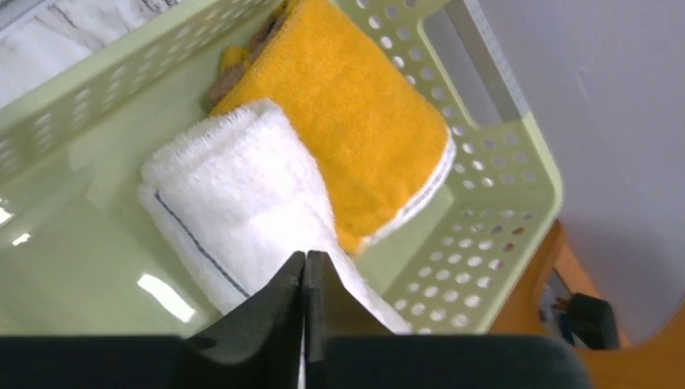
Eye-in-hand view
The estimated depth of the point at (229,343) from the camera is 7 centimetres.
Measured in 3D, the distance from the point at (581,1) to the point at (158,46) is 21 centimetres.
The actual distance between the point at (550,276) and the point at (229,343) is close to 36 centimetres.
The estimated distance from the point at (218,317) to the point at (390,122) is 14 centimetres.
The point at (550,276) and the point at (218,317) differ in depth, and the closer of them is the point at (218,317).
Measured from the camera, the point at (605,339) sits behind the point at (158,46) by 18 centimetres.
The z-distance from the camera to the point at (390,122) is 24 centimetres.
